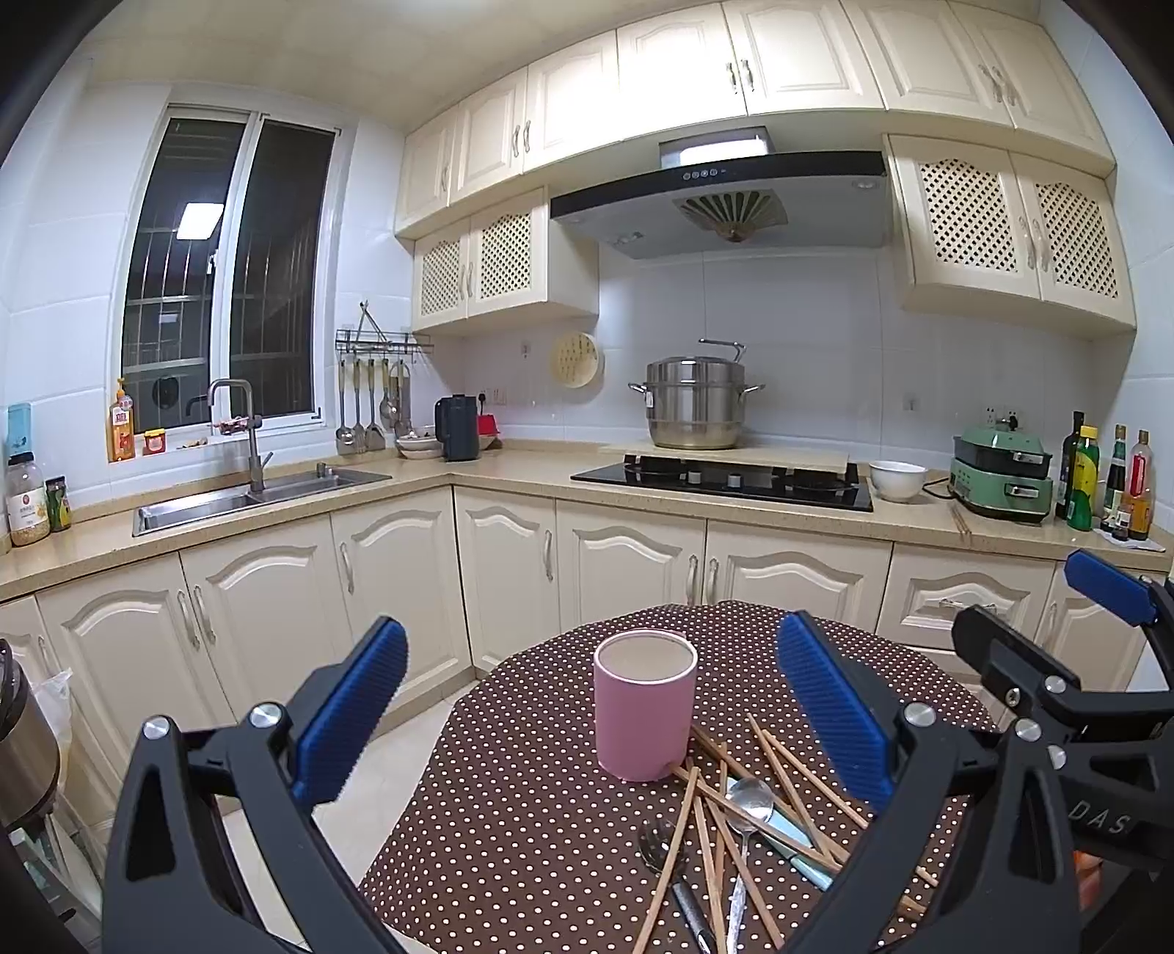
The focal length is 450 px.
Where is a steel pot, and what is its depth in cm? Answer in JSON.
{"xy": [695, 405], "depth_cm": 115.1}
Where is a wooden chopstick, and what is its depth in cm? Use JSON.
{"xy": [690, 787], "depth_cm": 28.5}
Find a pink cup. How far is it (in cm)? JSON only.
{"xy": [633, 737], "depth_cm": 31.3}
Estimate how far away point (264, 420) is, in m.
1.344
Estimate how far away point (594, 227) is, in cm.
121.8
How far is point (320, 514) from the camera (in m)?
1.006
